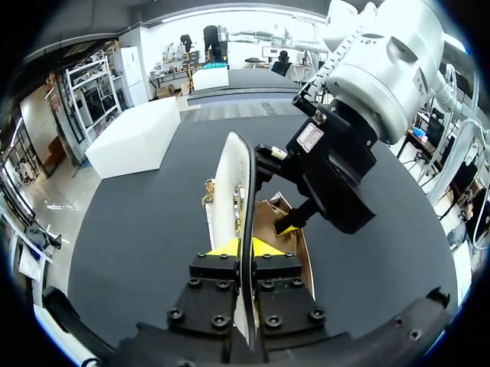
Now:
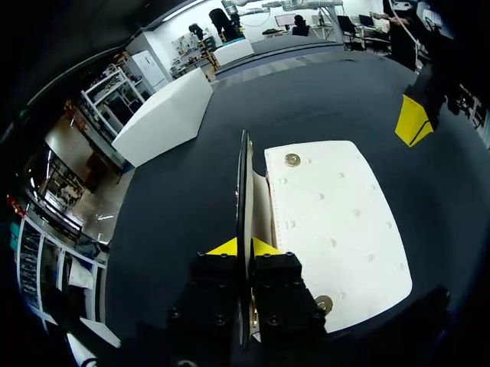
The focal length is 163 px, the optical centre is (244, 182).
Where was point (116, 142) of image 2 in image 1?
[89, 153]
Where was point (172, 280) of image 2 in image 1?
[132, 285]
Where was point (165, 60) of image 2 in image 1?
[149, 62]
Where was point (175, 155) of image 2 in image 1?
[138, 180]
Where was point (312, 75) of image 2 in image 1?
[269, 128]
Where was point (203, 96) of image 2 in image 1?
[170, 129]
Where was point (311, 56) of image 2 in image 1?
[277, 105]
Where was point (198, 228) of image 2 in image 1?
[154, 248]
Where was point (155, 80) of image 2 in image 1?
[133, 80]
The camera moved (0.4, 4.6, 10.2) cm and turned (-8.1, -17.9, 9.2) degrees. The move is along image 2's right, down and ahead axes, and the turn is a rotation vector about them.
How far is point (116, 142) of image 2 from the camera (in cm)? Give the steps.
Same point in image 1: (89, 153)
Lens distortion: too large to triangulate
Depth by eye: about 43.2 cm
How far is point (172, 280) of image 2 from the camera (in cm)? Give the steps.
Same point in image 1: (132, 285)
Lens distortion: too large to triangulate
Depth by eye: about 22.0 cm
